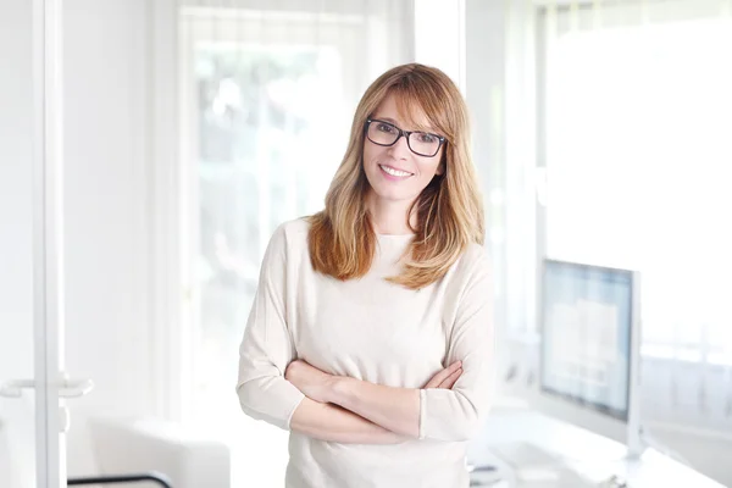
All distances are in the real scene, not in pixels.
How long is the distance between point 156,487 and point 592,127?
1462mm

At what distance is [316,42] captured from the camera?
238 cm

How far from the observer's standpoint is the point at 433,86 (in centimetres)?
184

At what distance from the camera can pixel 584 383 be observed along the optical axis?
97.2 inches

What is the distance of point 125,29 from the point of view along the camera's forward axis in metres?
2.31

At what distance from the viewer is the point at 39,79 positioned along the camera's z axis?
7.51 ft

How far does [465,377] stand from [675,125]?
1062mm

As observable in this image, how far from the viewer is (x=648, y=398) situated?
2438 mm

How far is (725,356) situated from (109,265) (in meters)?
1.60

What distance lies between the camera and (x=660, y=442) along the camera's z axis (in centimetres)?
245

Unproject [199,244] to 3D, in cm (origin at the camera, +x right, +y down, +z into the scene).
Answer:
(-43, 0, 238)

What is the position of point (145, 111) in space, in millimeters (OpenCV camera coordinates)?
(-548, -330, 2314)

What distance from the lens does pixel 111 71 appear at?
90.9 inches

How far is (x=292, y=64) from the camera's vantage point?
238 centimetres

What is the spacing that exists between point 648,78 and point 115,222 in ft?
4.66

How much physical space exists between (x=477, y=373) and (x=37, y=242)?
1.19 m

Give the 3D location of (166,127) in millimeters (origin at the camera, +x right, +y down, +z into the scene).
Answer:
(-500, -292, 2328)

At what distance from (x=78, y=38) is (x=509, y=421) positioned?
1.49 meters
